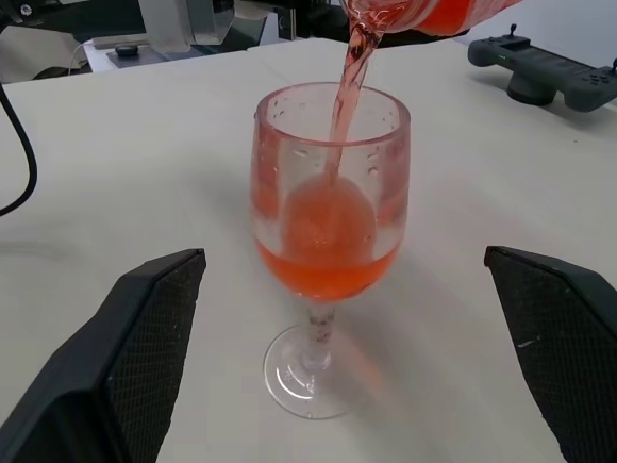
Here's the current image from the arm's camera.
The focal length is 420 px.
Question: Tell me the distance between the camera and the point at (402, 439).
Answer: Its depth is about 23 centimeters.

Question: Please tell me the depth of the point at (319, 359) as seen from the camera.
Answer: About 27 centimeters.

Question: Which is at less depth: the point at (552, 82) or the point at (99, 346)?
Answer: That's the point at (99, 346).

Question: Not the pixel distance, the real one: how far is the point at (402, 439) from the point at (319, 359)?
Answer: Straight line: 7 centimeters.

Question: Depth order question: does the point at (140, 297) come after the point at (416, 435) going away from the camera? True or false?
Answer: false

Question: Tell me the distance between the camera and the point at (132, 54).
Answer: It's about 112 centimeters away.

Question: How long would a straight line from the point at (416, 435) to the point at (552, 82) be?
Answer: 51 centimeters or so.

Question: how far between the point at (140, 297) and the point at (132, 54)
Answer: ~125 centimeters

